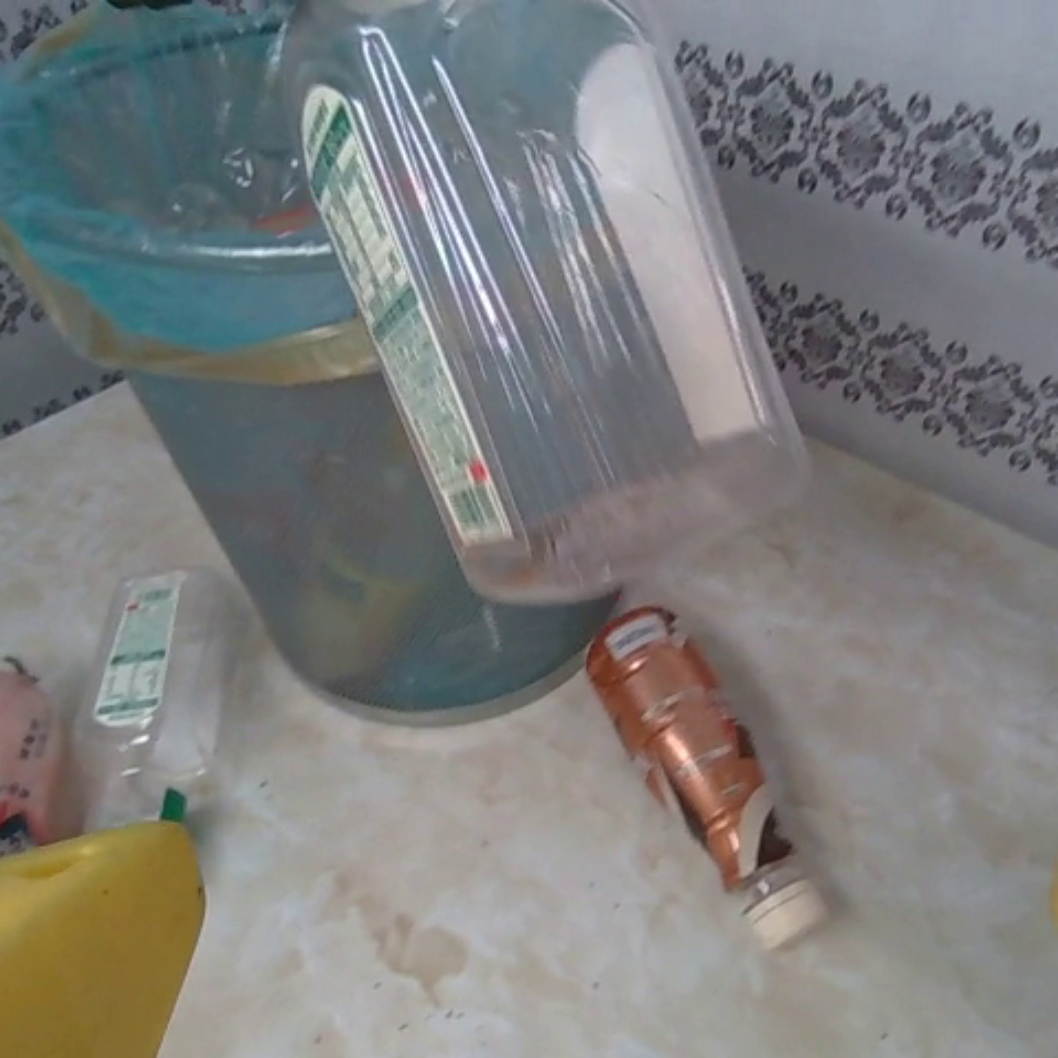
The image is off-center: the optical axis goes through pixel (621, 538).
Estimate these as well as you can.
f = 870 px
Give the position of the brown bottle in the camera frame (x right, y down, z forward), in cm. 1.7, 6.9, 41.2
